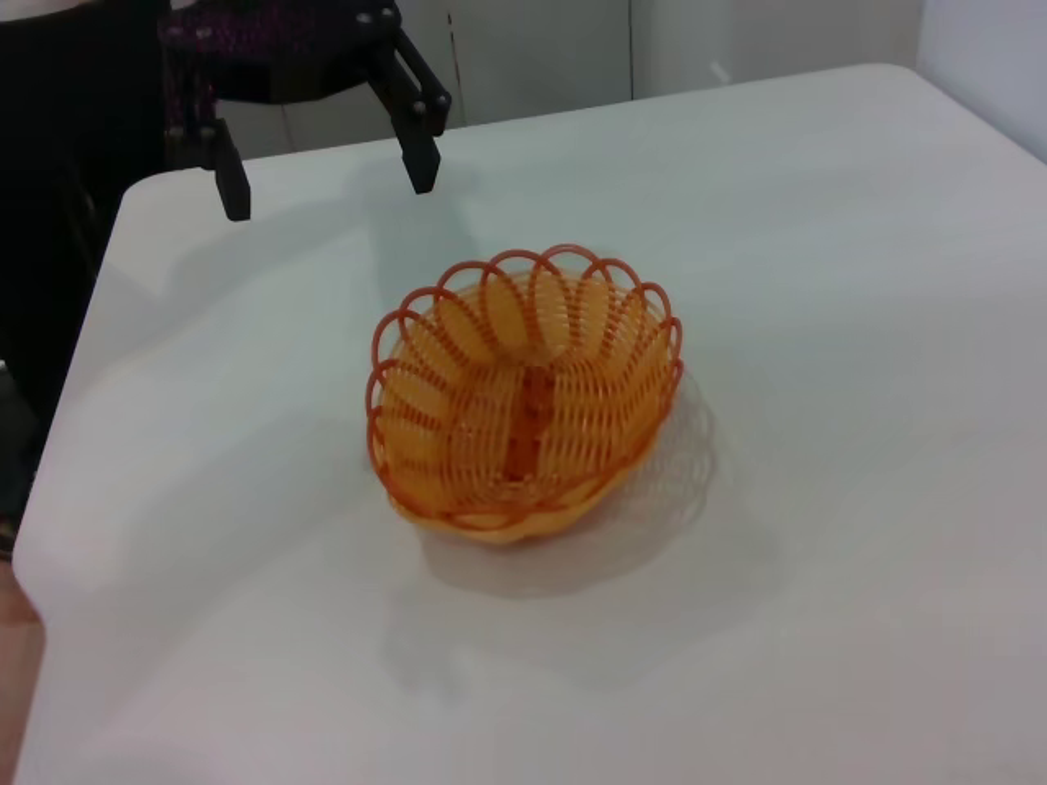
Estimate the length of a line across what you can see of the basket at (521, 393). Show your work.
True size ~ 15.5 cm
Opposite edges: (367, 394), (673, 394)
Apparent size = 673 - 367 = 306 px
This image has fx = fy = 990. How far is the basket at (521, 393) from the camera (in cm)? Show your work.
Depth = focal length * true size / apparent size = 990 * 15.5 / 306 = 50.1 cm
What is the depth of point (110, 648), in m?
0.384
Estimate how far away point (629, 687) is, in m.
0.356
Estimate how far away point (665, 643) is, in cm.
37.1
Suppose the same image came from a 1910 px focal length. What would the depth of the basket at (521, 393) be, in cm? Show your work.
Depth = focal length * true size / apparent size = 1910 * 15.5 / 306 = 96.7 cm
